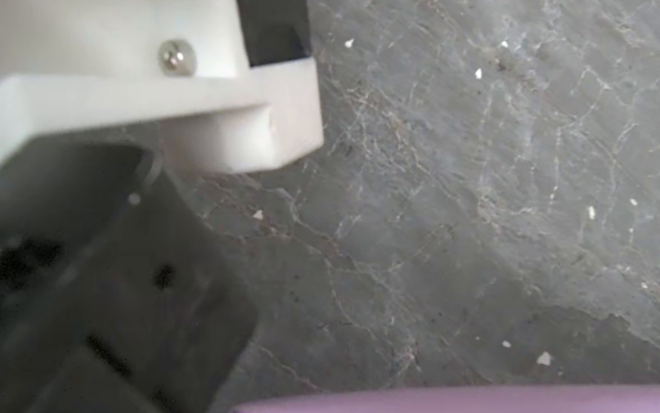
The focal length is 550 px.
Q: Check whether the distance from the camera to the spot at (569, 129) is below 0.11 meters.
A: No
Q: Check whether the distance from the camera to the spot at (504, 222) is below 0.1 meters.
A: No
Q: Check whether the distance from the camera to the spot at (5, 118) is below 0.03 meters.
A: No
Q: Check whether the distance from the camera to the spot at (250, 222) is below 0.3 meters.
A: Yes
Q: Check whether the distance from the camera to the spot at (612, 365) is below 0.1 meters.
A: No
Q: Check whether the distance from the camera to the spot at (254, 380) is below 0.3 meters.
A: Yes
Q: What distance separates the spot at (567, 65) from the camera? Give it in metres.
A: 0.258 meters
Q: Please give distance of the spot at (567, 65) from the spot at (569, 129). Give it in metres.
A: 0.034 meters
